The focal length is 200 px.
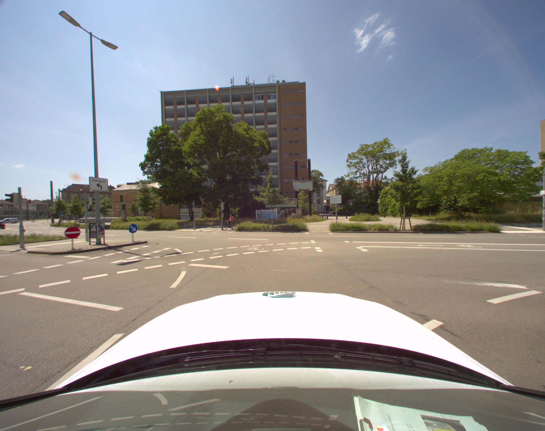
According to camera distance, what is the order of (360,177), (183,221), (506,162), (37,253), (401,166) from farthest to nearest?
(360,177)
(183,221)
(506,162)
(401,166)
(37,253)

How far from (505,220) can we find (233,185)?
110ft

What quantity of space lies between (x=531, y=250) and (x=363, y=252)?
6.72 m

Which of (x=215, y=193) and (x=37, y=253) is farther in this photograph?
(x=215, y=193)

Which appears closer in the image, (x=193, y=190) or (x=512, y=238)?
(x=512, y=238)

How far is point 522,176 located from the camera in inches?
704

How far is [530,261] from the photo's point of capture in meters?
6.45

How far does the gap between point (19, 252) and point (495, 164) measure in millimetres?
39477

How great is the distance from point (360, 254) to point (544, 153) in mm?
33974

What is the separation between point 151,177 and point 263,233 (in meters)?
27.4

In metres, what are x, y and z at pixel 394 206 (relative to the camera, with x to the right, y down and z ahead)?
(20.68, -1.29, 35.78)

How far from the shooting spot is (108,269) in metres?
6.40

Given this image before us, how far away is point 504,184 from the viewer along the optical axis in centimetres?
1847

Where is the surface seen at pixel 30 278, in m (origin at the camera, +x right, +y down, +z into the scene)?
(-6.68, 1.72, 5.55)

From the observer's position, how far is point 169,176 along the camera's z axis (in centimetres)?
2965

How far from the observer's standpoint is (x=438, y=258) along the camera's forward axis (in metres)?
6.97

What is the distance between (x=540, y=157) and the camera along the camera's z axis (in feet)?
81.6

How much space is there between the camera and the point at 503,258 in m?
6.84

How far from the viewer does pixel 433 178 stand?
22963 millimetres

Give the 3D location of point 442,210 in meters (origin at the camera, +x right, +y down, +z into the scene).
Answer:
(24.55, -0.50, 30.21)

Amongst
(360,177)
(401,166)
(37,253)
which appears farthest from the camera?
(360,177)

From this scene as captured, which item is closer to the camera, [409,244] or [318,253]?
[318,253]

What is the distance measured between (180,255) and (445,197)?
98.8 feet
